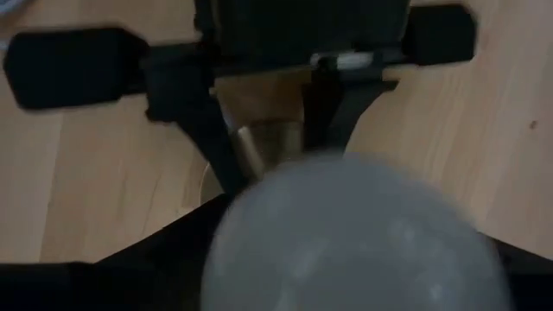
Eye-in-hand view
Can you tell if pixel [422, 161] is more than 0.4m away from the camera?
No.
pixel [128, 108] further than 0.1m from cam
Yes.
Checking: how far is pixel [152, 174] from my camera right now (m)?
0.20m.
